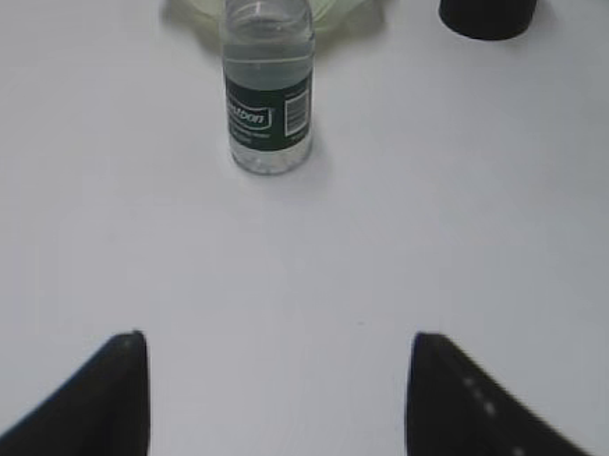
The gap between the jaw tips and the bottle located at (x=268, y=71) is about 12.2 inches.
